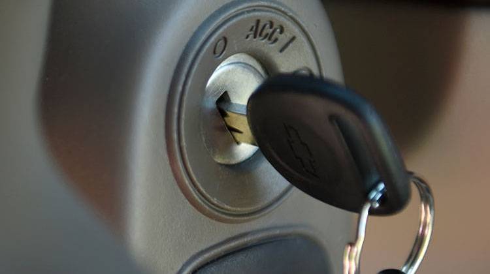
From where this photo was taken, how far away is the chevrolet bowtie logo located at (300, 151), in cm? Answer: 27.5 centimeters
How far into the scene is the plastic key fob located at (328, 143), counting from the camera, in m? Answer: 0.265 meters
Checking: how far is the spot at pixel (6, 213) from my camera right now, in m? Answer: 0.268 meters
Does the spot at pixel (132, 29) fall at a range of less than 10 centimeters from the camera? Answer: No
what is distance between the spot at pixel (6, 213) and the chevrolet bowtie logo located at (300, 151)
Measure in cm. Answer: 7.2 centimeters
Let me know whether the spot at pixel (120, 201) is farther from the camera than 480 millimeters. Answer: No
